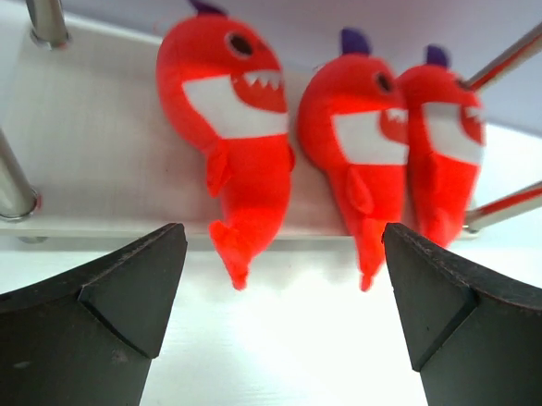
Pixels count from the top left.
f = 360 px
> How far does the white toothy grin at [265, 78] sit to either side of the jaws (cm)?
Left by 1.9 centimeters.
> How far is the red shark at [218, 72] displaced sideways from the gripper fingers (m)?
Left by 0.051 meters.
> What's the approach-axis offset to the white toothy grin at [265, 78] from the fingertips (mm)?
166 millimeters.
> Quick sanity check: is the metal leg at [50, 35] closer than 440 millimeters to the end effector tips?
Yes.
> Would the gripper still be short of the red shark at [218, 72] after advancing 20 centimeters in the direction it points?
No.
